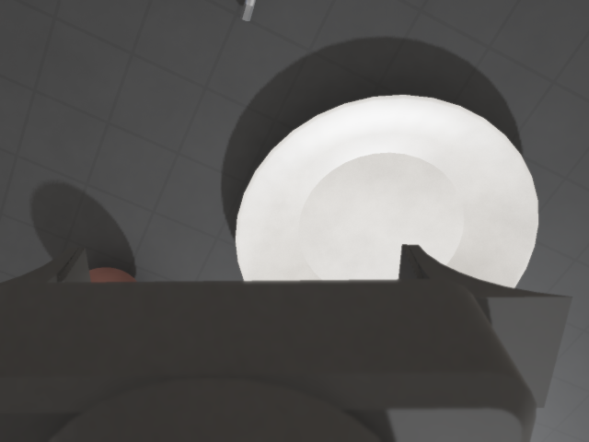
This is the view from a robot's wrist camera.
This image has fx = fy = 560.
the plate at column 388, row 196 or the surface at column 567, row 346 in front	plate at column 388, row 196
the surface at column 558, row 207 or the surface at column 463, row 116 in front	surface at column 463, row 116
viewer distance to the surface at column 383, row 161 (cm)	42.0
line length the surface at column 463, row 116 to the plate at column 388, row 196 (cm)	8.3
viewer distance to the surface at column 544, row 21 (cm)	38.0
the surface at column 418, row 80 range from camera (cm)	39.7
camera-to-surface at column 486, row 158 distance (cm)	40.8
